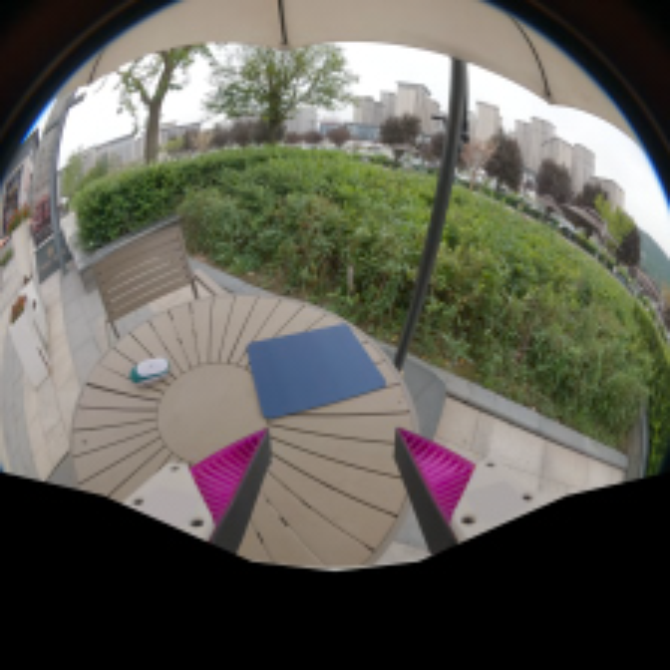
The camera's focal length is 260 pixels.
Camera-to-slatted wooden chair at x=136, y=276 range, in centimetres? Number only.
86.1
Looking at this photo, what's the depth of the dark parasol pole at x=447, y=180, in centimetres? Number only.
62.9
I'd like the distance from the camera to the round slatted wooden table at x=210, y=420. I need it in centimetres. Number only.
42.2
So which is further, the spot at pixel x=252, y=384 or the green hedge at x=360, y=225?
green hedge at x=360, y=225
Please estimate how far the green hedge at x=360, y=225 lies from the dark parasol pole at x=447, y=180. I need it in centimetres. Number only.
114.3
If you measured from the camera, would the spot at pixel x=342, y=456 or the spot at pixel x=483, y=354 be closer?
spot at pixel x=342, y=456
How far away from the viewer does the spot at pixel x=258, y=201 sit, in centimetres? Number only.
218.6
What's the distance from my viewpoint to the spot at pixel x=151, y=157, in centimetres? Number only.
271.0
